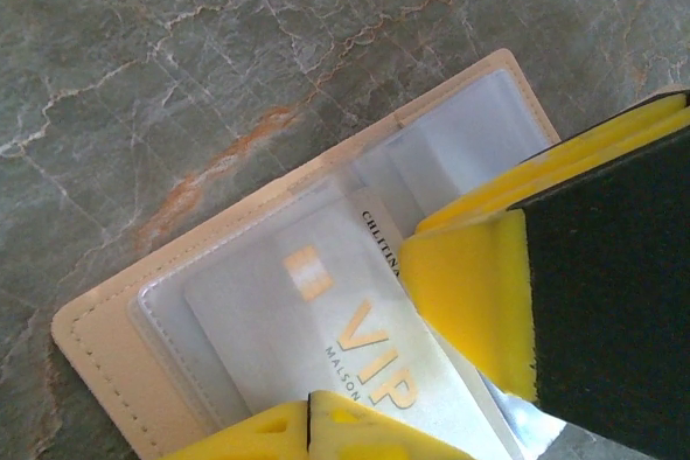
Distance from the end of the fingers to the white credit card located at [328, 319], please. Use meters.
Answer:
0.023
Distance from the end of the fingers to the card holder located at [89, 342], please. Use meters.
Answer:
0.047
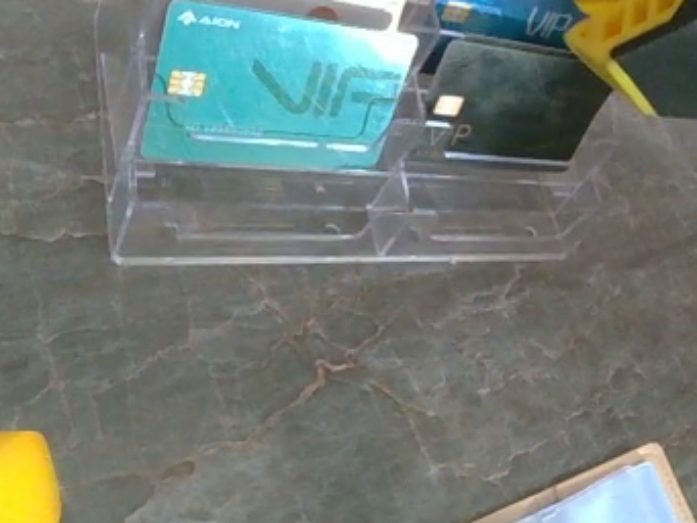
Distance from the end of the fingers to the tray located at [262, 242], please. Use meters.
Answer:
0.205
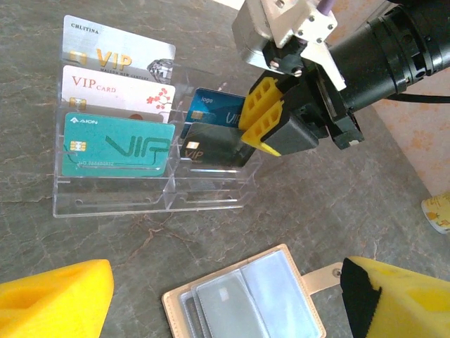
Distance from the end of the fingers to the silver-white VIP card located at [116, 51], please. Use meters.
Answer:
0.199
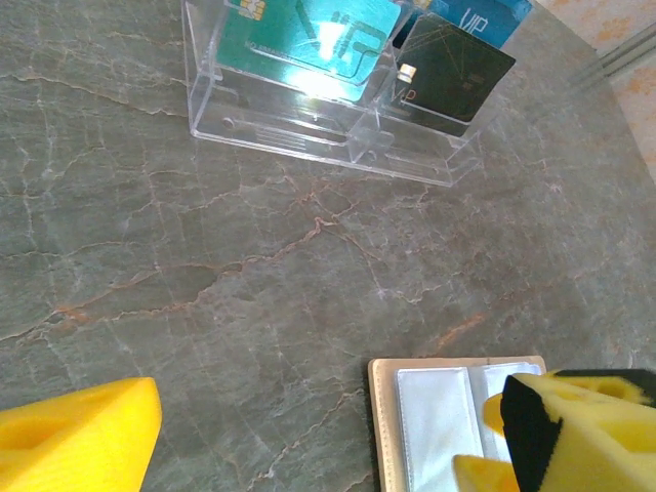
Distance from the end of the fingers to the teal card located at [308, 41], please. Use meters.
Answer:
0.173
